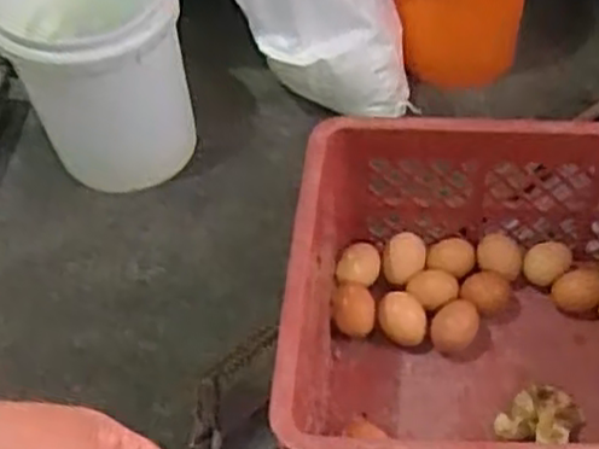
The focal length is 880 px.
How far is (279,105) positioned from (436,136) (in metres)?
1.18

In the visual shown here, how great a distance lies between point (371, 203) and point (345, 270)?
70 millimetres

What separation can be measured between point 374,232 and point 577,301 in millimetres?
214

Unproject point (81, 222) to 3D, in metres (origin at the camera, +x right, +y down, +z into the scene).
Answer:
(-0.417, 0.003, 1.791)

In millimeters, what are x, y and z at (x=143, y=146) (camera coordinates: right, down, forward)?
(-293, -143, 1769)

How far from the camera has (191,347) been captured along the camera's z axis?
1532mm

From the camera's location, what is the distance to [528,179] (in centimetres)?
81.6

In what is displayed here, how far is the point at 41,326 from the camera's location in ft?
5.22

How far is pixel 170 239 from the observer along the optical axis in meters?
1.74

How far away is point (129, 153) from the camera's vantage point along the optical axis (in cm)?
179.5

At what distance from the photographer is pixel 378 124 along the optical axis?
79.1 centimetres

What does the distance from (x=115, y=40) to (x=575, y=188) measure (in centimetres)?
92.8

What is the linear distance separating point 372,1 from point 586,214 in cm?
99.5

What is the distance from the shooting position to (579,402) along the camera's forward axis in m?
0.78

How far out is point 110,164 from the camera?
1818mm

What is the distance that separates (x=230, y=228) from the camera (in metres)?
1.76

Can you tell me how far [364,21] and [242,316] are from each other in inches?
24.81

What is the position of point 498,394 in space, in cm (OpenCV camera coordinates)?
(18.5, 15.8, 79.4)
